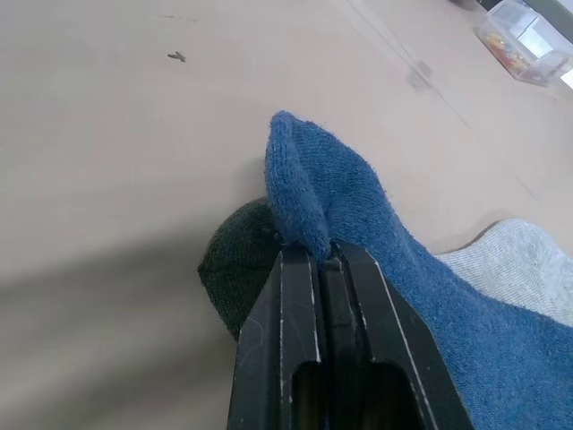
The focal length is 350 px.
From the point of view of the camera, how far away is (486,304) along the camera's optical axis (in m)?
0.14

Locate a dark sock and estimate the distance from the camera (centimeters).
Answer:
(235, 267), 10.9 centimeters

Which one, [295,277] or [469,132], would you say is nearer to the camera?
[295,277]

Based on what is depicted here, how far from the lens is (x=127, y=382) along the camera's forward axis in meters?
0.09

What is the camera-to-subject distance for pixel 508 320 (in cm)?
13.8

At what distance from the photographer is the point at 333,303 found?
67mm

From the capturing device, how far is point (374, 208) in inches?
4.75

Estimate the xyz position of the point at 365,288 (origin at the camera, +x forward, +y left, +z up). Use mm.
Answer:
(69, -17, -15)

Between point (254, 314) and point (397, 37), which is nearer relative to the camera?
point (254, 314)

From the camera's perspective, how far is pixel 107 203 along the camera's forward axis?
0.389 ft

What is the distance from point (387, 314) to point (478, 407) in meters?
0.07

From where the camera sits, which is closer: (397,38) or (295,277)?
(295,277)

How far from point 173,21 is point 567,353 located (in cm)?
24.5

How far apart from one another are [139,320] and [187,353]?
0.056ft

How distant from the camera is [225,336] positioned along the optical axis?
0.353ft

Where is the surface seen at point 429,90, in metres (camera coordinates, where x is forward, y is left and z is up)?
(0.292, -0.123, 0.103)

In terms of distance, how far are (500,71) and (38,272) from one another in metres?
0.50

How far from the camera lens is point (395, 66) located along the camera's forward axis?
29.0cm
